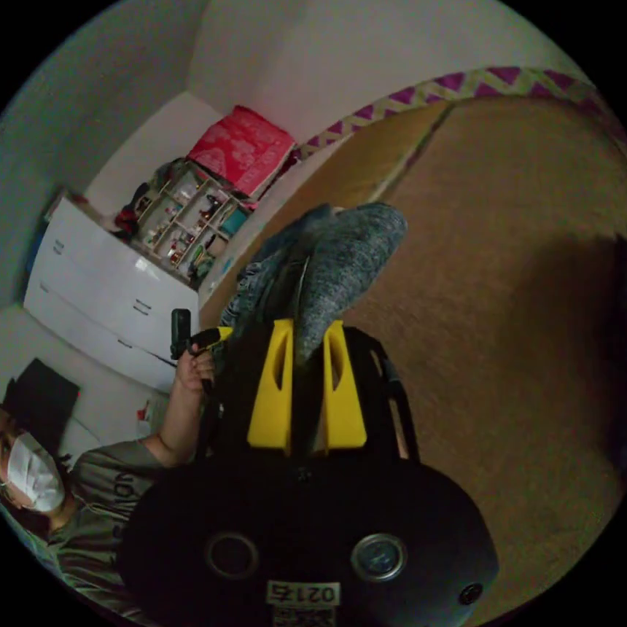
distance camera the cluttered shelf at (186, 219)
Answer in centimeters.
Around 302.7 cm
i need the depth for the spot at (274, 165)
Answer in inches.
Around 109.5 in
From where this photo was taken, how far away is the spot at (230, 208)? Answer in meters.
Around 3.222 m
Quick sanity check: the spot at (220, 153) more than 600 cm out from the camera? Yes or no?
No
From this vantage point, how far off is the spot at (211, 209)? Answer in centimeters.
Around 310.8 cm
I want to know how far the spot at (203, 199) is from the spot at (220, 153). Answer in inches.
Around 34.1 in
